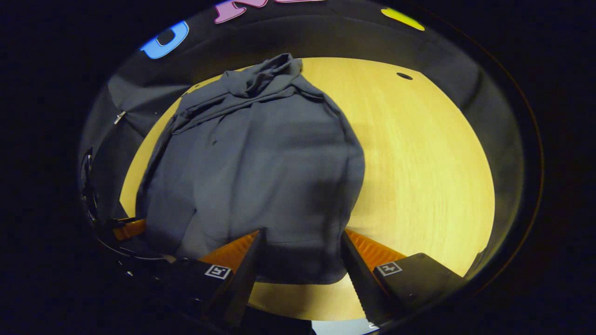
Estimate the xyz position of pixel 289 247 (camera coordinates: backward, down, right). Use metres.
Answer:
(-0.143, 0.093, -0.011)

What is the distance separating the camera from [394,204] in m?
0.150

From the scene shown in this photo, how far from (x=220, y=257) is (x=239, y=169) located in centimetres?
13.4

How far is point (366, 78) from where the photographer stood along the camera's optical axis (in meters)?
0.294

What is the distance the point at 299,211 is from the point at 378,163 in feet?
0.415

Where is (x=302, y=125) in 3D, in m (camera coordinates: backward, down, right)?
(-0.223, -0.081, 0.006)

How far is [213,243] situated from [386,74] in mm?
612

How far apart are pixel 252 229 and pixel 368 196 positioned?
14.4cm

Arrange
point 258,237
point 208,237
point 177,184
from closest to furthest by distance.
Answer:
point 258,237 < point 208,237 < point 177,184

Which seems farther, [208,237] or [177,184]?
[177,184]

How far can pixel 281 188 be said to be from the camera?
6.90 inches

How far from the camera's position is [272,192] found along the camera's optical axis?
174 millimetres

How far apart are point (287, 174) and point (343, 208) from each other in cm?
8.2

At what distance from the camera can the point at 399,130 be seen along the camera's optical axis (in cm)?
20.2

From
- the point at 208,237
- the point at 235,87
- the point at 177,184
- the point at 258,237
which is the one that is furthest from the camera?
the point at 235,87

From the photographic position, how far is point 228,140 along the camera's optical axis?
0.730 feet

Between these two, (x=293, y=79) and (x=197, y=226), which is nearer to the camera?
(x=197, y=226)

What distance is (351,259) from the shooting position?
94 millimetres

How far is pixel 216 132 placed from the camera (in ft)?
0.809

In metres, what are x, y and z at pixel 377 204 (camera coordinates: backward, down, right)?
(-0.155, 0.044, 0.092)

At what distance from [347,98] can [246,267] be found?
33.0 centimetres

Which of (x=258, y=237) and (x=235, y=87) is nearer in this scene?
(x=258, y=237)

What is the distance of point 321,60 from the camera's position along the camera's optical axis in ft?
1.251
